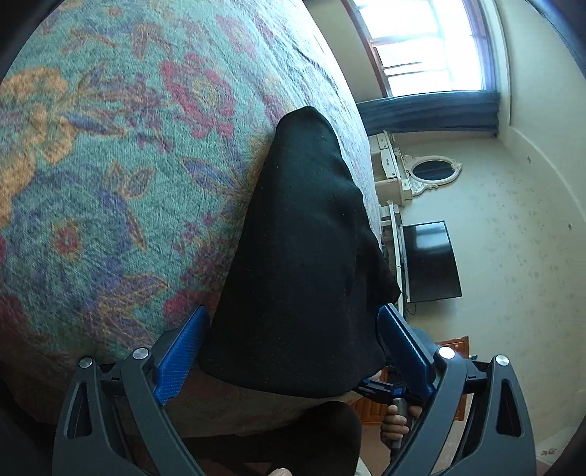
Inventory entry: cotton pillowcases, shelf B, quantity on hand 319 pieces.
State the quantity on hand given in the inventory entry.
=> The quantity on hand is 319 pieces.
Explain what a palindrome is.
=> A palindrome is a word or phrase that reads the same forwards and backwards, such as "level".
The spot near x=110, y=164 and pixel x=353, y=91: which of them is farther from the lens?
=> Pixel x=353, y=91
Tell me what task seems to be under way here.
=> A gripper seems to be handling or folding a piece of dark fabric on a floral-patterned surface.
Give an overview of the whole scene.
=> A dark piece of fabric lies near the edge of a surface covered in a colorful floral pattern, with black and blue gripper jaws in front of it. Behind it are pale walls, a bright window and a dark screen. Another gripper-like device with a hand on it is partly visible at the lower right.
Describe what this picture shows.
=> A gripper's two jaws with blue bands are positioned around a dark cloth lying on a floral-patterned surface in a room.
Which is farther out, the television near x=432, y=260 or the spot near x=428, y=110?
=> The spot near x=428, y=110
